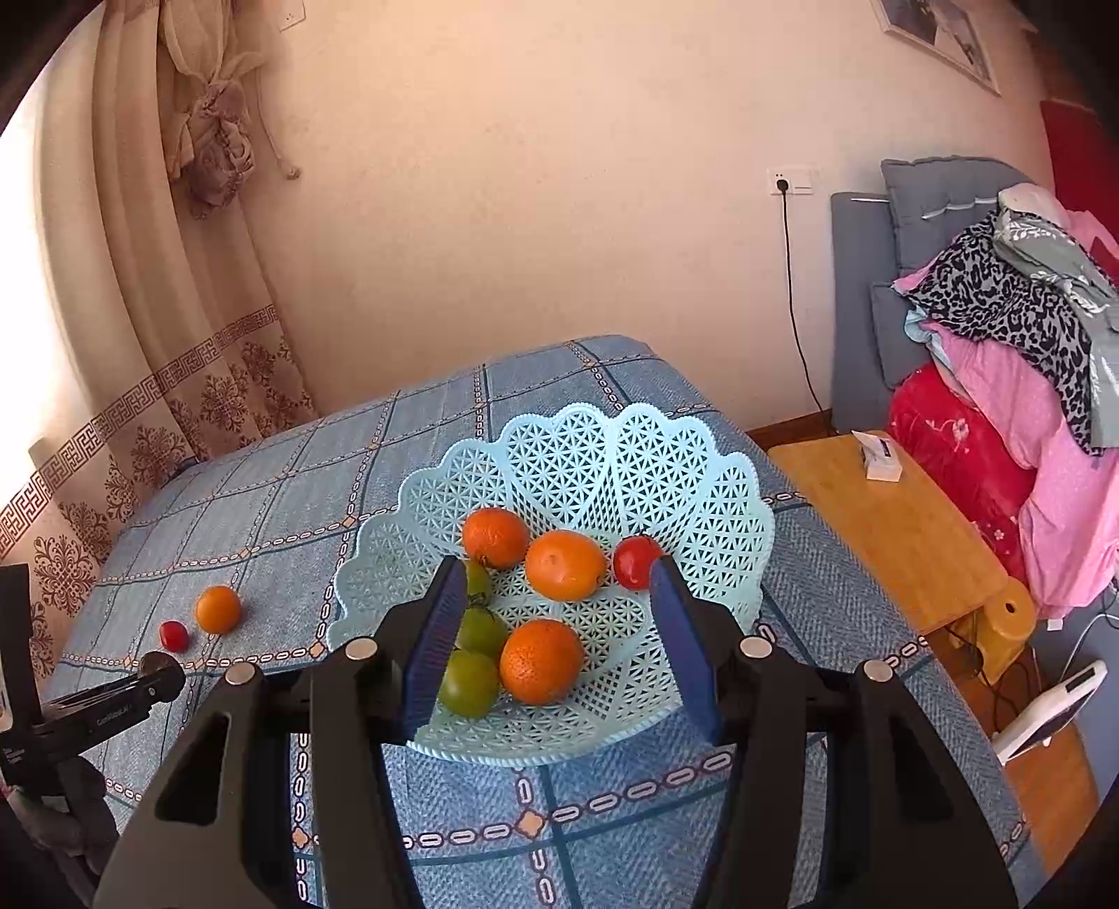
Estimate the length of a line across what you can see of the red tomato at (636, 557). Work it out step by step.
Real size ≈ 2.8 cm
Edge pixels: (623, 585), (647, 535)
Size in pixels = √((647 - 623)² + (585 - 535)²) = 55 px
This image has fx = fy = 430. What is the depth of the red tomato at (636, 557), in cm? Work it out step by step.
Distance from the camera = focal length × real size / size in pixels = 430 × 2.8 / 55 = 21.9 cm
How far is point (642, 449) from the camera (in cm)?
25.4
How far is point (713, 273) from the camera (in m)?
1.105
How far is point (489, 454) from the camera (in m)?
0.283
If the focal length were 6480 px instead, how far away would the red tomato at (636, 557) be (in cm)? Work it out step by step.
Distance from the camera = focal length × real size / size in pixels = 6480 × 2.8 / 55 = 329.9 cm
